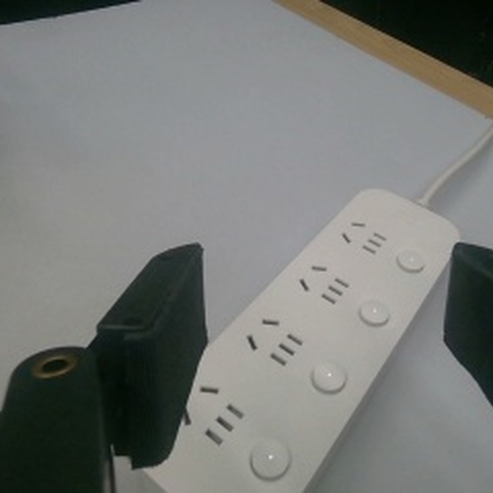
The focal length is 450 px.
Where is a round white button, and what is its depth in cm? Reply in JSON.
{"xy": [272, 457], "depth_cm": 16.7}
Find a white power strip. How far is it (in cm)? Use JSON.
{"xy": [292, 364], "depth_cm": 19.5}
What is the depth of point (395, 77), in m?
0.451
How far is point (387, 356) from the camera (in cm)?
20.1
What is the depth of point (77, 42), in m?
0.460
